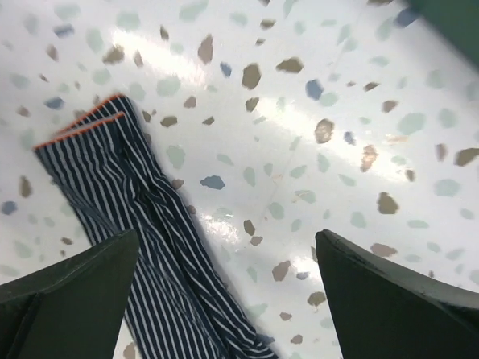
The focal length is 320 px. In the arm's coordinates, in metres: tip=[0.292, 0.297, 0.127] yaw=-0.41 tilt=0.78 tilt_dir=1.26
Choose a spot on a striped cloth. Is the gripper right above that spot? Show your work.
Striped cloth: pixel (195, 337)
Where the gripper would land: (239, 205)
Offset right in the image: about -0.036 m
Offset up in the image: about -0.112 m
Image right, in the arm's axes = (cos(yaw), sin(yaw)) = (cos(-0.41), sin(-0.41)) = (0.917, -0.399)
Image up, in the arm's axes = (-sin(yaw), cos(yaw)) = (0.399, 0.917)
Move = offset right * image right + offset up * image up = -0.036 * (0.917, -0.399) + (-0.112) * (0.399, 0.917) = (-0.078, -0.088) m
Target = tip + move = (0.292, 0.297) + (-0.078, -0.088) = (0.214, 0.209) m
Length of the move = sqrt((-0.078)^2 + (-0.088)^2) = 0.118 m
Lined up (within 0.02 m)? 0.118 >= 0.02, so no
